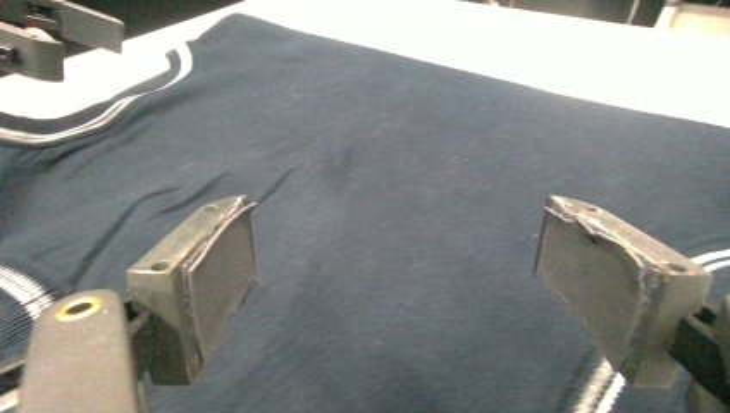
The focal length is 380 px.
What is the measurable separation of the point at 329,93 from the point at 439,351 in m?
0.23

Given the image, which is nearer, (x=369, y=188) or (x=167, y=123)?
(x=369, y=188)

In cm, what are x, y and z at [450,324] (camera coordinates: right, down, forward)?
(3.5, 4.8, 15.3)

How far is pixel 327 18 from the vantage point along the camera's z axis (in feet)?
1.50

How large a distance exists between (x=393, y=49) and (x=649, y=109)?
0.729 ft

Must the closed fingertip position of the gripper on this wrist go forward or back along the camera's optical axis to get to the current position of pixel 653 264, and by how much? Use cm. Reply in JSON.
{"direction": "back", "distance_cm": 4.6}

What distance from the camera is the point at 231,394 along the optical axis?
0.453 ft

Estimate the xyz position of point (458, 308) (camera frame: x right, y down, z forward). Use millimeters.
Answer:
(40, 43, 158)

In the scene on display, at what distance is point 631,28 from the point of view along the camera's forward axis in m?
0.42

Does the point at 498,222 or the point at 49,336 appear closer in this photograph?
the point at 49,336

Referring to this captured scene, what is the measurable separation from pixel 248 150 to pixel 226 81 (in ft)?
0.40

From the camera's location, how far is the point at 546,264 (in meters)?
0.10

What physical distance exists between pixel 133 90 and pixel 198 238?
341 millimetres

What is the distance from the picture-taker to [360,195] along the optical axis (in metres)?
0.21

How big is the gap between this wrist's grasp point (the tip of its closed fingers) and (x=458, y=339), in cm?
6.5

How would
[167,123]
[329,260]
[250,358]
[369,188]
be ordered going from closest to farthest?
1. [250,358]
2. [329,260]
3. [369,188]
4. [167,123]

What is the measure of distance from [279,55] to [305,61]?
0.03 metres

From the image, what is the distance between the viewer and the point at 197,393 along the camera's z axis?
139 millimetres

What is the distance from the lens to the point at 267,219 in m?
0.20

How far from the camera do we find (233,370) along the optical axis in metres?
0.14

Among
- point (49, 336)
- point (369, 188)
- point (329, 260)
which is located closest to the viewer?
point (49, 336)

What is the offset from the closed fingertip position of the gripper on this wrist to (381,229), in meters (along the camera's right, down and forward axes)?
(0.000, 0.006, 0.080)

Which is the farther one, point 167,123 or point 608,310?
point 167,123

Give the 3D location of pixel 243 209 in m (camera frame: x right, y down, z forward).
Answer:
(-0.030, 0.001, 0.094)

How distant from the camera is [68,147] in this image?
265 mm

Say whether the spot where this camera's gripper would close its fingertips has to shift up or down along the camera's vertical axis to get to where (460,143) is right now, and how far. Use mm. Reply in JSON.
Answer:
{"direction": "up", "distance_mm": 47}

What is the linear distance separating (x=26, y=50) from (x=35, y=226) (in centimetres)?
9.5
